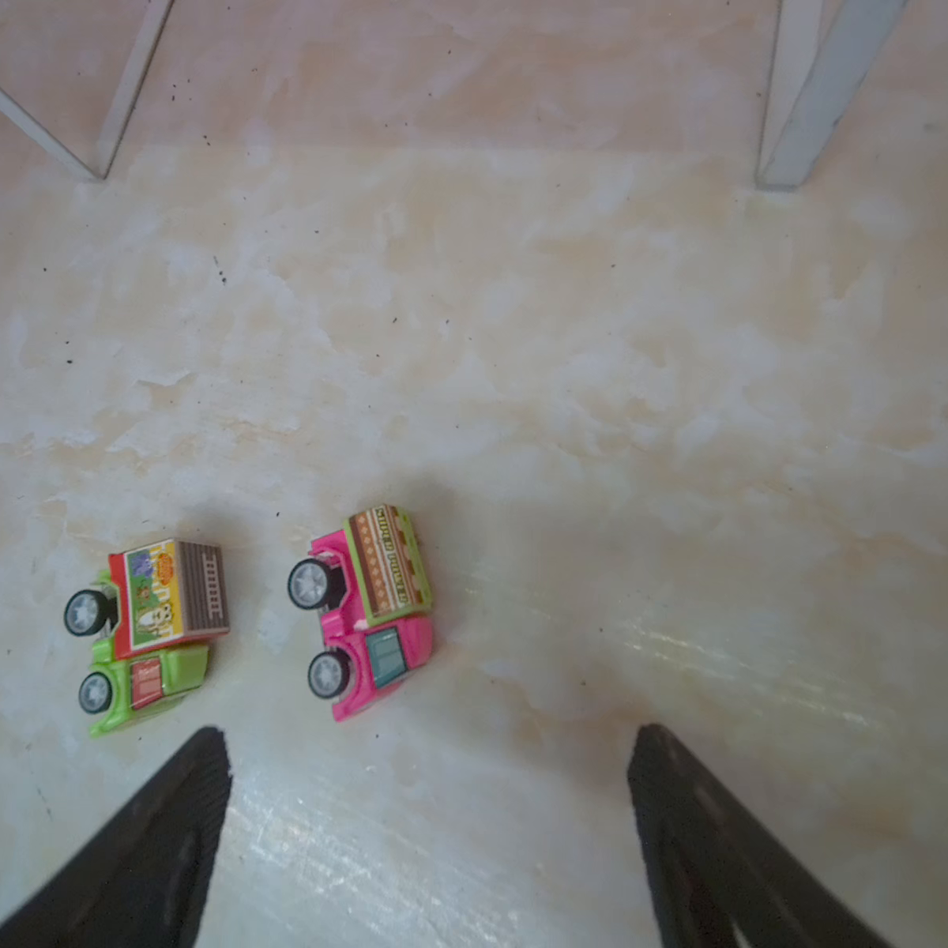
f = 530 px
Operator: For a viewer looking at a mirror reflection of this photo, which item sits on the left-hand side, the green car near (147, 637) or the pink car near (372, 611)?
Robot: The pink car.
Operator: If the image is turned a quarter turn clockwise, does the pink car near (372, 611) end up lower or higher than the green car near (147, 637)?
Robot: Lower.
